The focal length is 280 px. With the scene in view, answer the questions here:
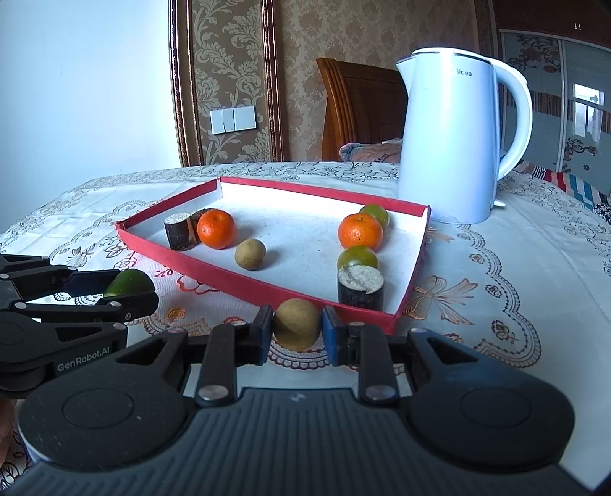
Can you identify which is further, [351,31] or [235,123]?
[351,31]

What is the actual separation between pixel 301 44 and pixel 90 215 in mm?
1092

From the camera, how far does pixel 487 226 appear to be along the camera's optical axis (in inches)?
12.87

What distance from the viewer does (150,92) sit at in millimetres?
803

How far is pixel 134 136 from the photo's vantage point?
852 mm

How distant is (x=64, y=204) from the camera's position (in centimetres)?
53.8

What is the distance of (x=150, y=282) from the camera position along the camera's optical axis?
193 millimetres

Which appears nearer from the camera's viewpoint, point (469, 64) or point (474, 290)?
point (474, 290)

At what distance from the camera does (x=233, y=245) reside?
1.011 feet

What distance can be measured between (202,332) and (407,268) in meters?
0.186

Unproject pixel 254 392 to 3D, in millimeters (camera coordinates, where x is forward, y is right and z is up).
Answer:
(56, -9, -34)

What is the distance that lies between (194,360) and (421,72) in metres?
0.390

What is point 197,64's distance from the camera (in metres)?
0.818

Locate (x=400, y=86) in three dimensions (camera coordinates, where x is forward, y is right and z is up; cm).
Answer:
(132.0, 56.1, 84.8)

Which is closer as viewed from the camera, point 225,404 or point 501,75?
point 225,404

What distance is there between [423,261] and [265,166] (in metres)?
0.458

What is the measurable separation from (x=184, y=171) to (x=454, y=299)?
65.5 cm

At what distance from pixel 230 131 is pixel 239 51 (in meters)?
0.321

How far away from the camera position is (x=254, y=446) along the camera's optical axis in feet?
0.134

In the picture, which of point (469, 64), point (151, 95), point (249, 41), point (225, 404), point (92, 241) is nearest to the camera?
point (225, 404)

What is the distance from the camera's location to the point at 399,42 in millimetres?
1311

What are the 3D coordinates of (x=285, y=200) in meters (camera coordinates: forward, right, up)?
(0.389, -0.016, 0.056)

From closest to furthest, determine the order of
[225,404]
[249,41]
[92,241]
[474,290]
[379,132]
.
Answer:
[225,404] < [474,290] < [92,241] < [249,41] < [379,132]
